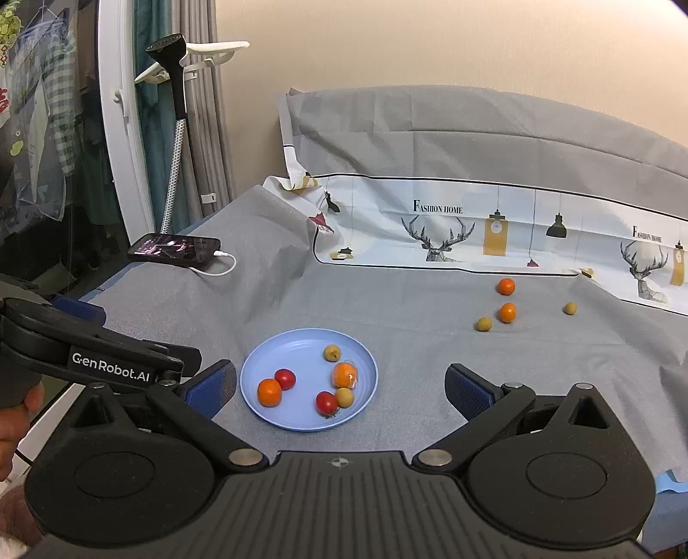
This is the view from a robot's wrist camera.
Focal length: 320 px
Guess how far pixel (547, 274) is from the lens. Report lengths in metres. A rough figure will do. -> Roughly 0.64m
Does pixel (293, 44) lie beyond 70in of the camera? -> No
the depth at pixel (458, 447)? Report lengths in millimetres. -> Roughly 60mm
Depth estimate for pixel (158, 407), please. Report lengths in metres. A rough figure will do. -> Roughly 0.07m
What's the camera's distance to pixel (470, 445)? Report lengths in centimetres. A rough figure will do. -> Roughly 6cm
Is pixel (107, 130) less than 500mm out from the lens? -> No
